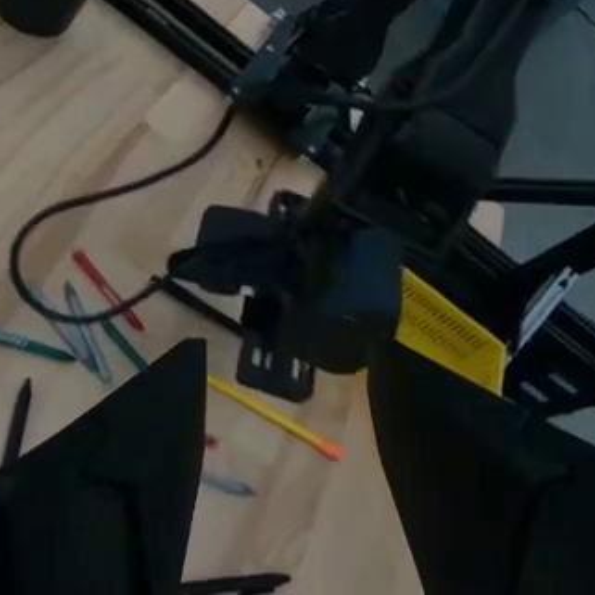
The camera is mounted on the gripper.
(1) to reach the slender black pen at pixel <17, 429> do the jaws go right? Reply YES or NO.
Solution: NO
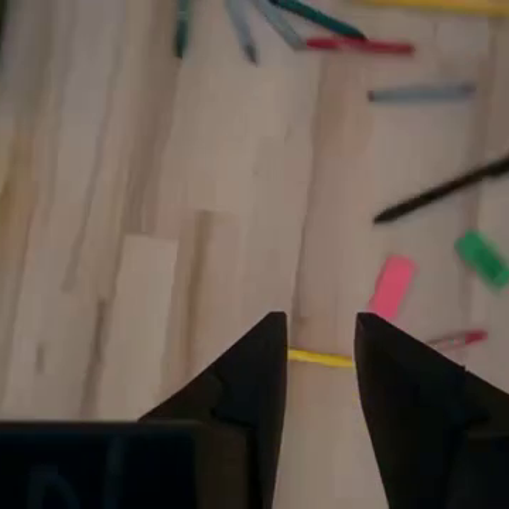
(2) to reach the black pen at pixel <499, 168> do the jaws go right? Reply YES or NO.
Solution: YES
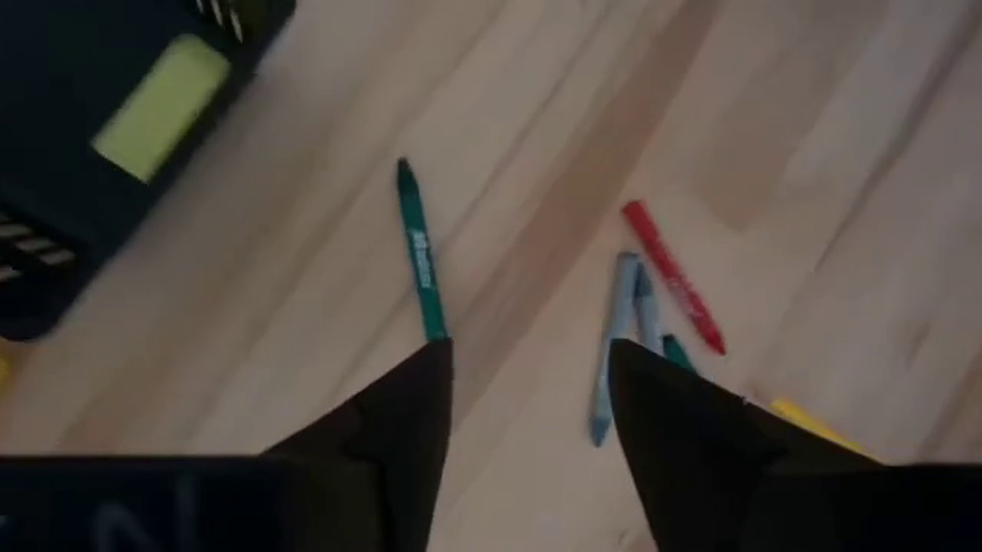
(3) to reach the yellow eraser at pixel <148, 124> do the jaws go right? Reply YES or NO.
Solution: NO
